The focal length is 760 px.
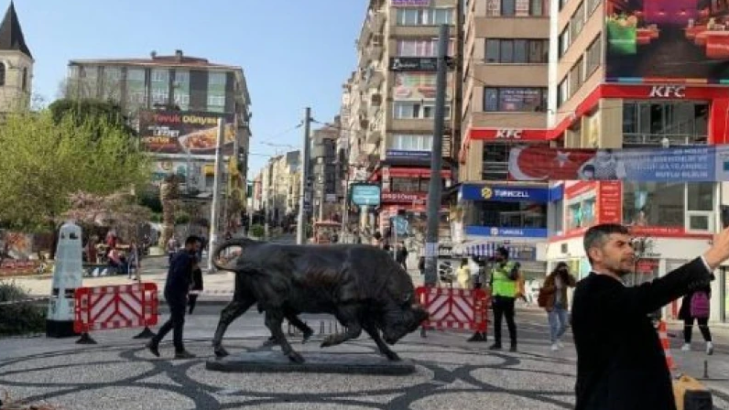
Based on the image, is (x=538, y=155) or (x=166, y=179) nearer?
(x=538, y=155)

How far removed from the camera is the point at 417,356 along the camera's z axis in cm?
1269

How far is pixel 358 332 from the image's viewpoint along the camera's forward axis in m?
10.2

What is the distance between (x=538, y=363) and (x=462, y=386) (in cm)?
322

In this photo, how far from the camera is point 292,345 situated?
514 inches

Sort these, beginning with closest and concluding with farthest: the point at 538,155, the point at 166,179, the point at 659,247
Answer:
1. the point at 538,155
2. the point at 659,247
3. the point at 166,179

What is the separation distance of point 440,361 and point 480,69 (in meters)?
40.5

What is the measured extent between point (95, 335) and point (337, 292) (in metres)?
7.59

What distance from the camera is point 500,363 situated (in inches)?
483

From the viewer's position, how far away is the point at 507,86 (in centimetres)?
5011

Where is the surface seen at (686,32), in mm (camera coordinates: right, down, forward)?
(13020, -6980, 31231)

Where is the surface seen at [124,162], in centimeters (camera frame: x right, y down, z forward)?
(-1809, -320, 5697)

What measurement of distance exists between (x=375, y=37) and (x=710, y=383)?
226ft

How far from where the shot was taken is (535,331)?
64.6ft

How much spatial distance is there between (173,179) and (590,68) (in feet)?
107

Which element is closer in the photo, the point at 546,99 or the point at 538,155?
the point at 538,155

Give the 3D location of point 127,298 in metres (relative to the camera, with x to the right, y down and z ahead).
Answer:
(-4.85, 1.93, 15.48)

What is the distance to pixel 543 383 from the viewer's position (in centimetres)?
1041

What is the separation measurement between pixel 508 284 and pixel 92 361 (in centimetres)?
744

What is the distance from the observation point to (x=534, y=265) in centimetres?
4567

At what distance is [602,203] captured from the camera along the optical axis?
1273 inches

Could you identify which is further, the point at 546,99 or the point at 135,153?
the point at 135,153

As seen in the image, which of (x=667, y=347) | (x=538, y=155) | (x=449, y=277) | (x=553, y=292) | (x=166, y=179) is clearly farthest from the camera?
(x=166, y=179)
